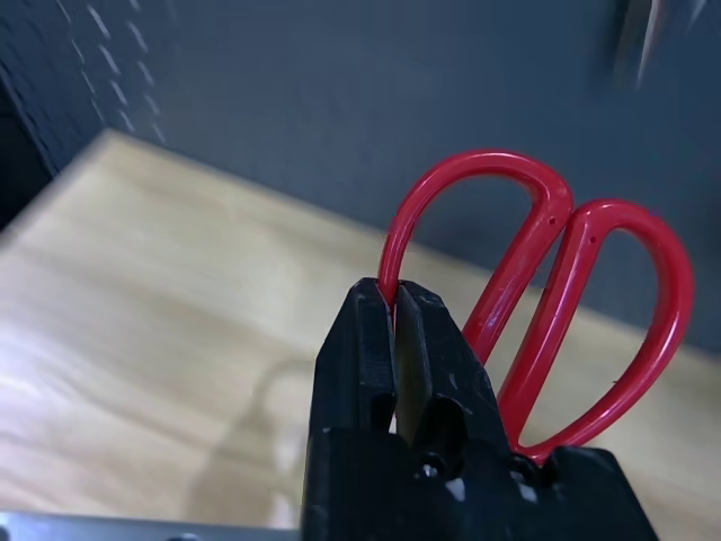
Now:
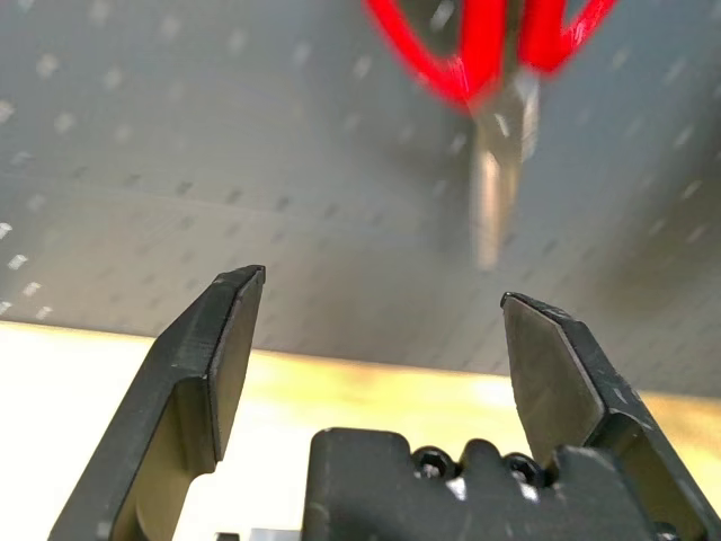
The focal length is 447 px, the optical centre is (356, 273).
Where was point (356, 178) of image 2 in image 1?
[474, 20]
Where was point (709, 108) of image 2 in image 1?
out of view
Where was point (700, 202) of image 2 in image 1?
out of view
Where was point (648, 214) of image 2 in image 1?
out of view
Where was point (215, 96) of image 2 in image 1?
out of view
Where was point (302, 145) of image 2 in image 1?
out of view
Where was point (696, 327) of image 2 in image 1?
out of view
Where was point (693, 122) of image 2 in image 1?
out of view
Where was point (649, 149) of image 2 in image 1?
out of view
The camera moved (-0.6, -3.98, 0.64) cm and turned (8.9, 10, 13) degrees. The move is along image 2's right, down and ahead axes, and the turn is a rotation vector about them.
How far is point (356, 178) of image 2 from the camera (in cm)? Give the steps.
Same point in image 1: (474, 20)
Lens distortion: small
Corrected for the turn = (474, 20) rotated by (-8.9, -10, -13) degrees = (342, 99)
Shift in y = 99 - 178 = -79 px
Pixels from centre = 99 - 273 = -174 px
Depth = (focal length * move down - pixels from centre * move ahead) / shift = (447 * (-3.98) - (-174) * 0.64) / (-79) = (-1779.06 - (-111.36)) / (-79) = -1667.7 / (-79) = 21.1 cm
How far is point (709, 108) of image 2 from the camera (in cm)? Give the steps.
Same point in image 1: out of view, so can't triangulate
Depth ≈ 18.5 cm
